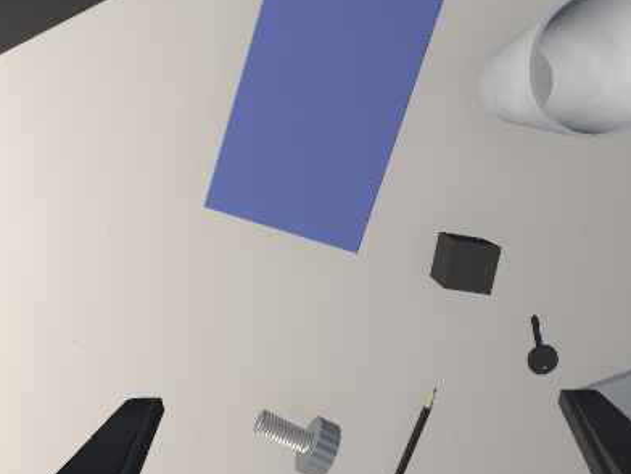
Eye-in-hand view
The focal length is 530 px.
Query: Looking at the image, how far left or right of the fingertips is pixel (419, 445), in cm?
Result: Looks like 7.1 cm right.
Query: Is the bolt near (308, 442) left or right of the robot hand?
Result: left
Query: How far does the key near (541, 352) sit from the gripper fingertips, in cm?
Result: I'd put it at 40.9 cm.
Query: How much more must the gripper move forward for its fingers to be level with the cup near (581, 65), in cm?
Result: Around 32.7 cm forward.
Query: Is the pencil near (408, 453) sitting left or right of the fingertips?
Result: I'm going with right.
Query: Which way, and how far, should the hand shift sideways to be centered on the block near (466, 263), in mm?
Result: Just about 95 mm right.
